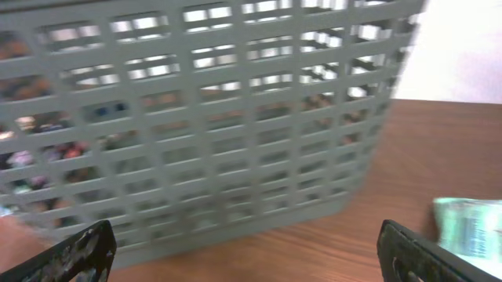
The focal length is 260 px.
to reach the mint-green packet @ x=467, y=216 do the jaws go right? Yep
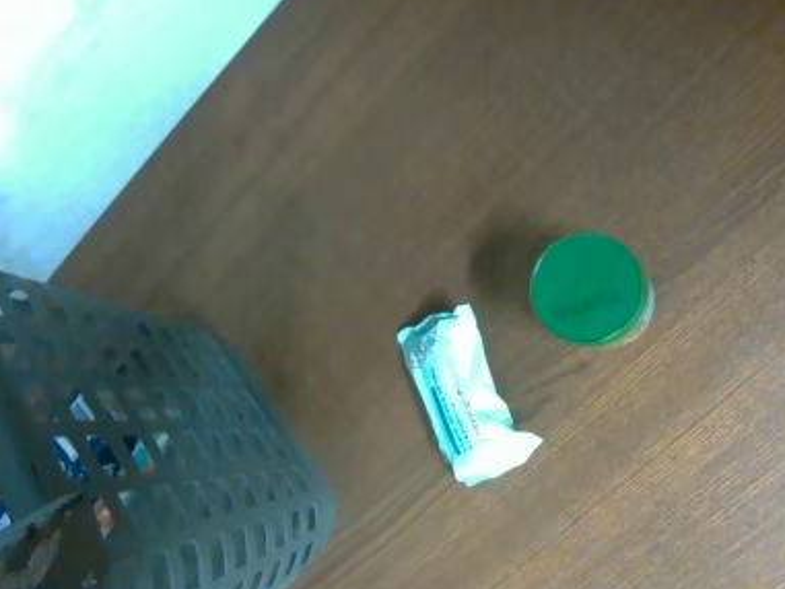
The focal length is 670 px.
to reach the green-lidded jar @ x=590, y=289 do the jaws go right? Yep
